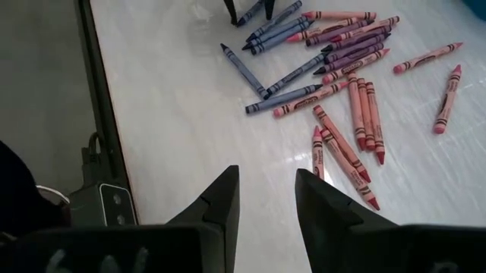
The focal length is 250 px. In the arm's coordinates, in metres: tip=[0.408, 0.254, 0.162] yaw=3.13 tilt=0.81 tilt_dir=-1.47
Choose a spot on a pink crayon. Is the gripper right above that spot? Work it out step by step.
Pink crayon: at (360, 185)
Going straight down, the gripper lands at: (273, 216)
Gap right in the image ≈ 0.079 m
Gap up in the image ≈ 0.026 m
Image right, in the arm's axes = (cos(yaw), sin(yaw)) = (cos(3.13), sin(3.13)) = (-1.000, 0.012)
Image up, in the arm's axes = (-sin(yaw), cos(yaw)) = (-0.012, -1.000)
Move = gap right × image right + gap up × image up = 0.079 × (-1.000, 0.012) + 0.026 × (-0.012, -1.000) = (-0.079, -0.025) m
Target = tip + move = (0.408, 0.254) + (-0.079, -0.025) = (0.329, 0.229) m
Length of the move = √((-0.079)² + (-0.025)²) = 0.083 m
Lined up (within 0.02 m)? 0.083 ≥ 0.02, so no
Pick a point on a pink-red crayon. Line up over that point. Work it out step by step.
Pink-red crayon: at (452, 83)
Going straight down, the gripper lands at: (273, 216)
Gap right in the image ≈ 0.208 m
Gap up in the image ≈ 0.145 m
Image right, in the arm's axes = (cos(yaw), sin(yaw)) = (cos(3.13), sin(3.13)) = (-1.000, 0.012)
Image up, in the arm's axes = (-sin(yaw), cos(yaw)) = (-0.012, -1.000)
Move = gap right × image right + gap up × image up = 0.208 × (-1.000, 0.012) + 0.145 × (-0.012, -1.000) = (-0.210, -0.143) m
Target = tip + move = (0.408, 0.254) + (-0.210, -0.143) = (0.198, 0.111) m
Length of the move = √((-0.210)² + (-0.143)²) = 0.254 m
Already lined up (within 0.02 m)? 0.254 ≥ 0.02, so no
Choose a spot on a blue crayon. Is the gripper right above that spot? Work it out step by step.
Blue crayon: at (244, 70)
Going straight down, the gripper lands at: (273, 216)
Gap right in the image ≈ -0.026 m
Gap up in the image ≈ 0.161 m
Image right, in the arm's axes = (cos(yaw), sin(yaw)) = (cos(3.13), sin(3.13)) = (-1.000, 0.012)
Image up, in the arm's axes = (-sin(yaw), cos(yaw)) = (-0.012, -1.000)
Move = gap right × image right + gap up × image up = -0.026 × (-1.000, 0.012) + 0.161 × (-0.012, -1.000) = (0.024, -0.161) m
Target = tip + move = (0.408, 0.254) + (0.024, -0.161) = (0.432, 0.093) m
Length of the move = √(0.024² + (-0.161)²) = 0.163 m
Lined up (within 0.02 m)? 0.163 ≥ 0.02, so no
